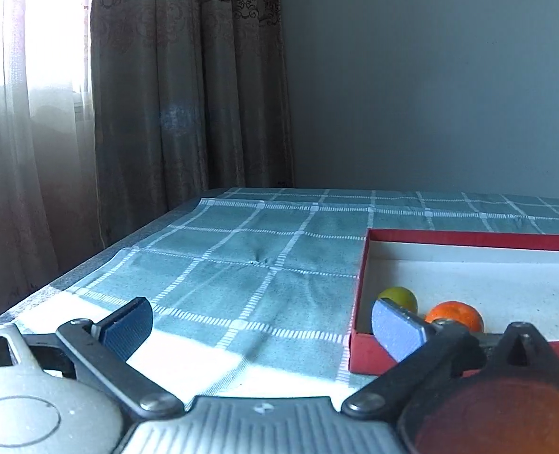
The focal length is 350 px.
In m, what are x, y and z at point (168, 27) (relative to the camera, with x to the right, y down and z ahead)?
(-0.276, -0.503, 0.755)

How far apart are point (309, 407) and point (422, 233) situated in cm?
33.8

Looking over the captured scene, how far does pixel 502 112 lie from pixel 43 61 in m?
1.355

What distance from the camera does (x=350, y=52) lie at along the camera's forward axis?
46.48 inches

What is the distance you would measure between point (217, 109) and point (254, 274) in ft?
2.519

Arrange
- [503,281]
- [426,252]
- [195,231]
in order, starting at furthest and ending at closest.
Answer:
[195,231] → [426,252] → [503,281]

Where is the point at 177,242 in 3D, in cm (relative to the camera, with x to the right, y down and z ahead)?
(-13.3, 2.1, 45.1)

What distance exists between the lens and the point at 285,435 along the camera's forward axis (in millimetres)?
53

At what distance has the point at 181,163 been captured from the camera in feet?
2.886

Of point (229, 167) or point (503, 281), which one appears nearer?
point (503, 281)

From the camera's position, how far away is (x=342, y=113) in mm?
1273

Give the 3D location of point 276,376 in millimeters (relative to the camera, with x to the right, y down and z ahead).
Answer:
(-1, 99, 221)

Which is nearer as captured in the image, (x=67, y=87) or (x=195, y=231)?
(x=195, y=231)

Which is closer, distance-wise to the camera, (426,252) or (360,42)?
(426,252)

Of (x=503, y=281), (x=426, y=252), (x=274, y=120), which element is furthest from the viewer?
(x=274, y=120)

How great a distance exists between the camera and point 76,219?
72.1 centimetres

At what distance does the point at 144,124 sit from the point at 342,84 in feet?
2.511

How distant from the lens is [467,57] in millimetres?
991

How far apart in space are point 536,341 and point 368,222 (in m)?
0.428

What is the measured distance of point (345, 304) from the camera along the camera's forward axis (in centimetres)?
30.4

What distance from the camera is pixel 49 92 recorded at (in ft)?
2.041

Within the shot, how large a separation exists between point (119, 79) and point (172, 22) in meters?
0.198

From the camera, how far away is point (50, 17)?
1.858 ft
